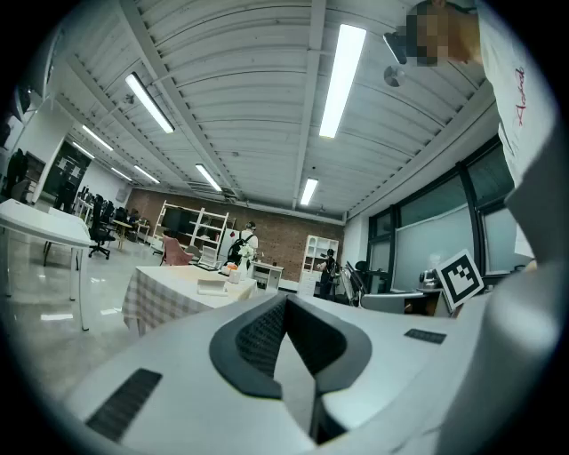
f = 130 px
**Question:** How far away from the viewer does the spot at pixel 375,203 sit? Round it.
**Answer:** 281 cm.

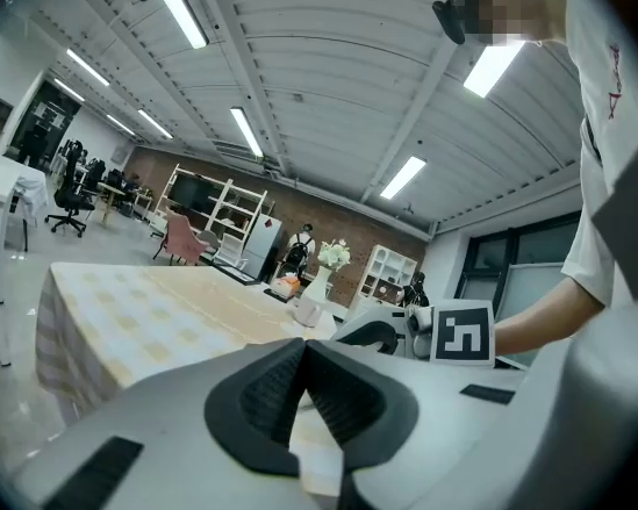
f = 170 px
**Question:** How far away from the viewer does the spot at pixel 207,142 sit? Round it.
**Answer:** 338 cm.

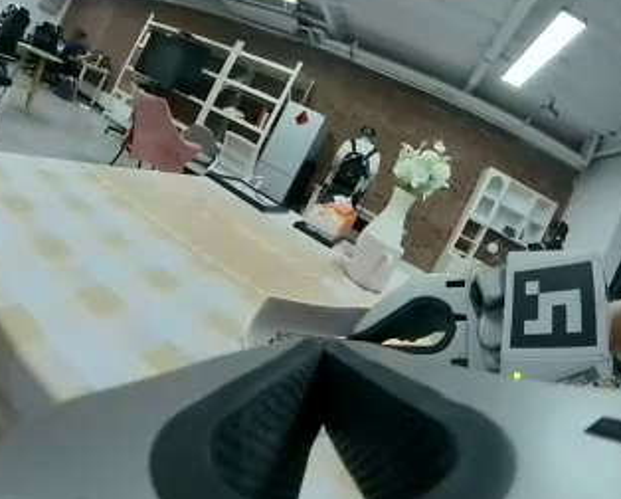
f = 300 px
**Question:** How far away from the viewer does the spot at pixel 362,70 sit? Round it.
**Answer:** 350 cm.

